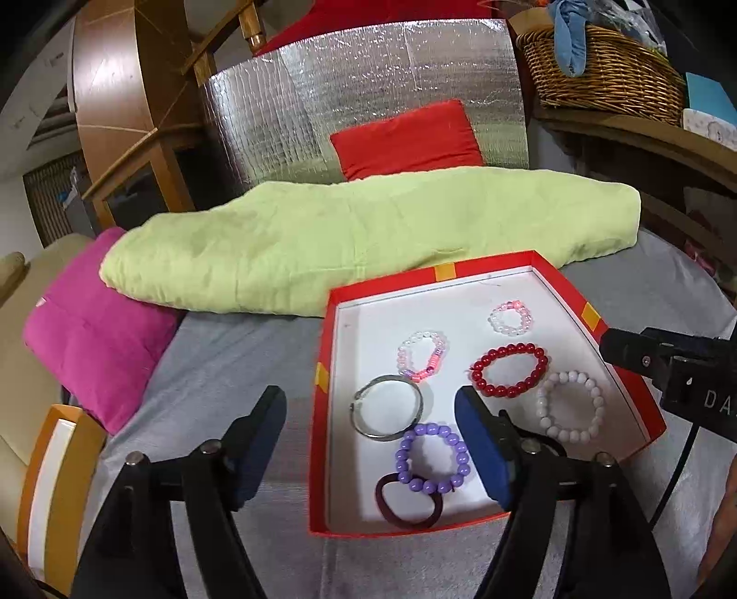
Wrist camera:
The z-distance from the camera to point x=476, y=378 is 22.0 cm.
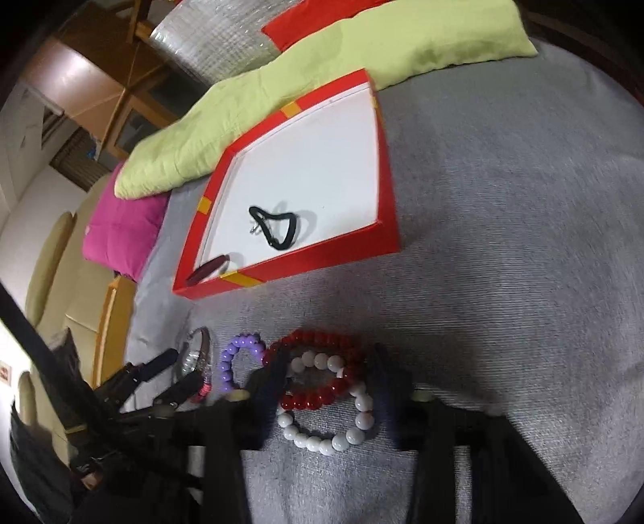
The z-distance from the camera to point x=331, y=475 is 11.0 cm.
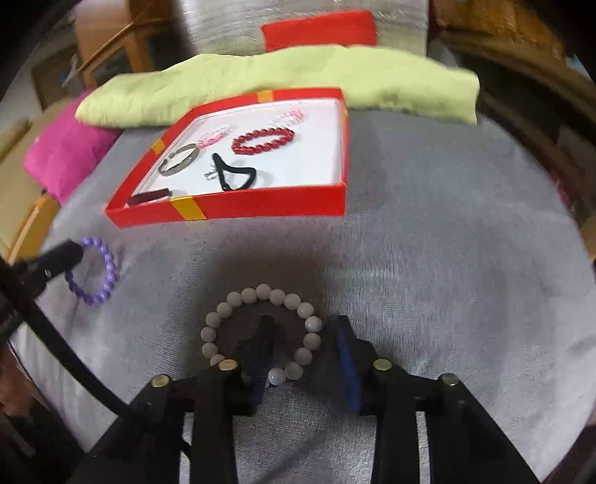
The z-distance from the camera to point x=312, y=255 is 15.1 cm.
